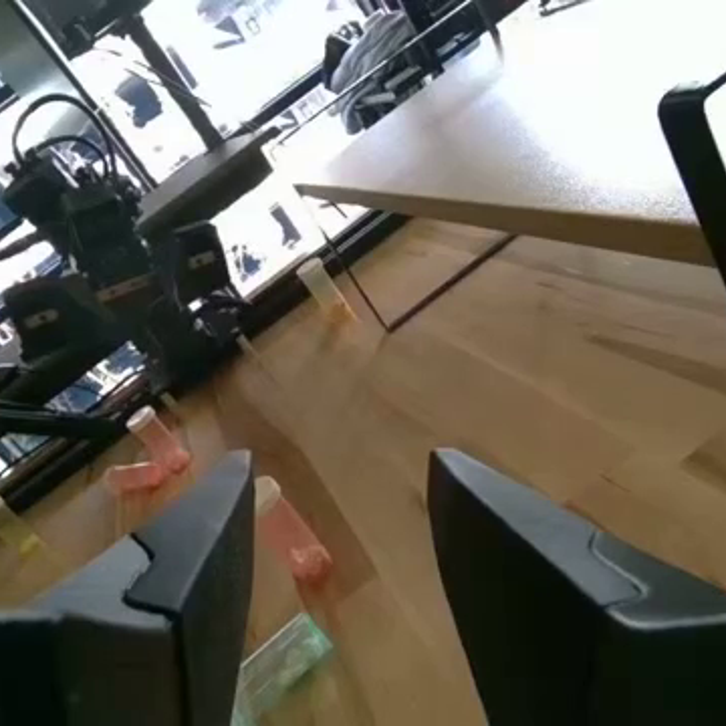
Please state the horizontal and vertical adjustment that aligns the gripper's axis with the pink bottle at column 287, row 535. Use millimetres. 14 millimetres left and 189 millimetres down
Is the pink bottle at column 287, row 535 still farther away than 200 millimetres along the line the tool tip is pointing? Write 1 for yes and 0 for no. 1
